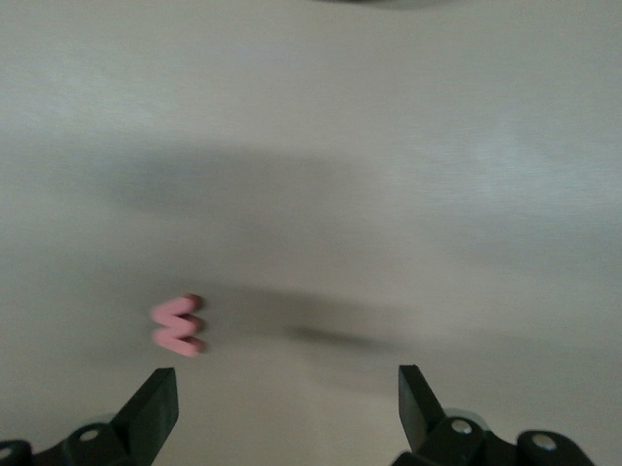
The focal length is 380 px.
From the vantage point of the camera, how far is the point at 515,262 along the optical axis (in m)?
0.202

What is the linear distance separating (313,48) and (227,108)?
5.5cm

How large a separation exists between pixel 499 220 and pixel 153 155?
192 mm

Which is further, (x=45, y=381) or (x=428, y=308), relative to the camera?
(x=45, y=381)

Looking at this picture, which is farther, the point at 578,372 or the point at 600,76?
the point at 578,372

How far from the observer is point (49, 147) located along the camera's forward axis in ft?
0.703

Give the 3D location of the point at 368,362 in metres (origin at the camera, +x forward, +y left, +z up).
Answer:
(0.218, -0.032, -0.074)

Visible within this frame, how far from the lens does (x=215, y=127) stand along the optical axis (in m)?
0.204

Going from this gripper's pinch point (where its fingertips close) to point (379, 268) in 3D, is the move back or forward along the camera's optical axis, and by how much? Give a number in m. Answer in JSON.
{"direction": "forward", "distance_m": 0.045}

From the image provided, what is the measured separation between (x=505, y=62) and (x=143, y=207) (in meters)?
0.208

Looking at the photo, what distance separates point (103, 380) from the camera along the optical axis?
234mm

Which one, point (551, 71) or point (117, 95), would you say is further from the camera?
point (117, 95)

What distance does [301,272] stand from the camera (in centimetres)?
21.3

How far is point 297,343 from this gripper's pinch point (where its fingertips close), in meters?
0.056

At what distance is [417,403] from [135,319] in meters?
0.176

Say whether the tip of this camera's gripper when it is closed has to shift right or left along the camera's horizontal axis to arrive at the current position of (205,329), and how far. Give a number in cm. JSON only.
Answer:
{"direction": "left", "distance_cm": 5.3}

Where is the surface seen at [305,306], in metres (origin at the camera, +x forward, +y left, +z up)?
(0.216, 0.004, -0.041)

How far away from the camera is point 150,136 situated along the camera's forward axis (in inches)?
8.20

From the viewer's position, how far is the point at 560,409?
8.35 inches

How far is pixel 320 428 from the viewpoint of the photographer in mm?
227

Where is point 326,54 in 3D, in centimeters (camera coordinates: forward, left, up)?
(19.3, -0.7, 9.3)

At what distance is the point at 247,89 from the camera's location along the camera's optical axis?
0.200 metres

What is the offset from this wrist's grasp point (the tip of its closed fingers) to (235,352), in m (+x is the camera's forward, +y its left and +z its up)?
(0.060, 0.035, -0.011)

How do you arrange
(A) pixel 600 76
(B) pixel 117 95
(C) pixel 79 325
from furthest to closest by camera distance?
(C) pixel 79 325 → (B) pixel 117 95 → (A) pixel 600 76

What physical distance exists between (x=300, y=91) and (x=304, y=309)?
0.392 ft

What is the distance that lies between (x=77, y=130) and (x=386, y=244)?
7.30 inches

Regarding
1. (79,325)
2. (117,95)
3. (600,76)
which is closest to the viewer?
(600,76)
